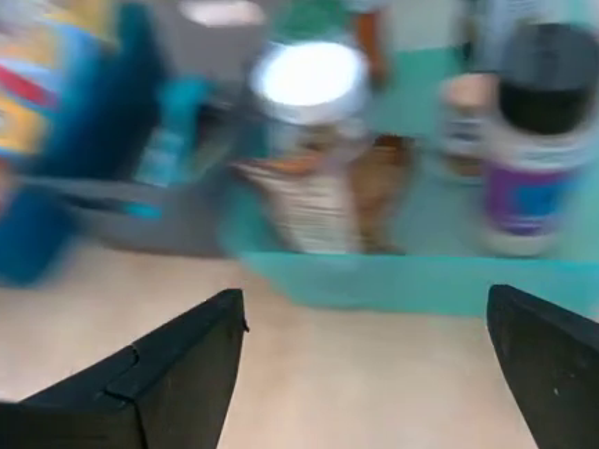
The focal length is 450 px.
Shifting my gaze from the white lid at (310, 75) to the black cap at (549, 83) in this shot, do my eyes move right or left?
Right
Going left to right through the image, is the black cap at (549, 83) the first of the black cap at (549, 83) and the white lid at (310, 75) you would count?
No
